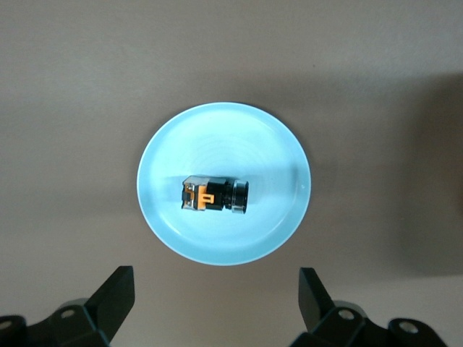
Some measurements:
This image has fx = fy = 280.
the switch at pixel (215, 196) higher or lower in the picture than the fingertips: Higher.
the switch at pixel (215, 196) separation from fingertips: 5 in.
